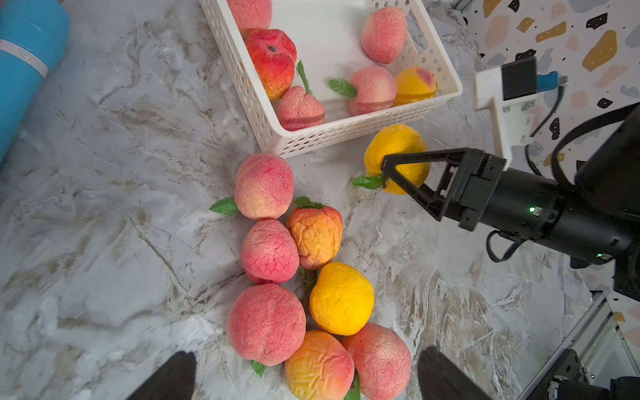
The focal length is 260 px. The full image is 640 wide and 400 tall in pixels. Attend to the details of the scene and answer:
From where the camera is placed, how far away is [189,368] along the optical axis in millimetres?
87

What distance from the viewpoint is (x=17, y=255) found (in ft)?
0.679

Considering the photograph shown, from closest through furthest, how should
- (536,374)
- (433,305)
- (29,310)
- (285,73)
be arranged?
(29,310) → (285,73) → (433,305) → (536,374)

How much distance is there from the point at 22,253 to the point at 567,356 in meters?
0.782

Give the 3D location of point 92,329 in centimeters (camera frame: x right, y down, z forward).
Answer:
(-19.9, 10.6, 21.4)

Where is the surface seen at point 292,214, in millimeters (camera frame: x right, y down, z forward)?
(-32, 17, 298)

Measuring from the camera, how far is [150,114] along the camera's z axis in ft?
0.945

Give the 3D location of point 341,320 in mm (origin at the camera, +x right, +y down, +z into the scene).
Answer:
(20, 112, 254)

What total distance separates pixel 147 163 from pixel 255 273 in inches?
6.33

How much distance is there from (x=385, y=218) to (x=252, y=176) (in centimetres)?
22.0

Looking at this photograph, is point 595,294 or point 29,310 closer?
point 29,310

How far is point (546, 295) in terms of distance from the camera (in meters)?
0.521

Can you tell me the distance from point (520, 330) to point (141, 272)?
1.907 feet

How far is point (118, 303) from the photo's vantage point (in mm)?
228

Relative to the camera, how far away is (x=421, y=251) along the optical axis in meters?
0.410

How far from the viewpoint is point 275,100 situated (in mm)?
353

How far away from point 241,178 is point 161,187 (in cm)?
9.0

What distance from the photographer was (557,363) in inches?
18.53

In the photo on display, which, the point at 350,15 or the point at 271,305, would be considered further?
the point at 350,15

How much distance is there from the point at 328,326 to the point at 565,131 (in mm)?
693

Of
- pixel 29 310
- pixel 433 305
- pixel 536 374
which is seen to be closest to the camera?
pixel 29 310

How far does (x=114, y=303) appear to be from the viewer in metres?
0.226
